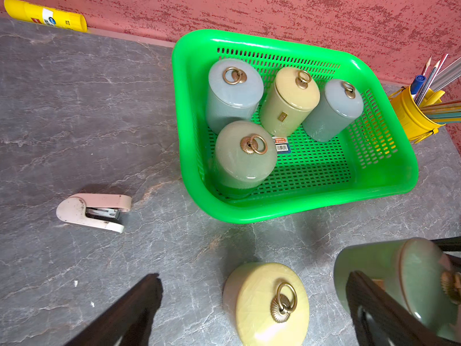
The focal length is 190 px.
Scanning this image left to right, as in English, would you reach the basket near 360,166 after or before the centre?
After

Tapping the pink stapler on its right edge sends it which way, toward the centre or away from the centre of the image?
Away from the centre

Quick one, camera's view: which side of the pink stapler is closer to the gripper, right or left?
Right

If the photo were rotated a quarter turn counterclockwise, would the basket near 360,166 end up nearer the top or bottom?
Top

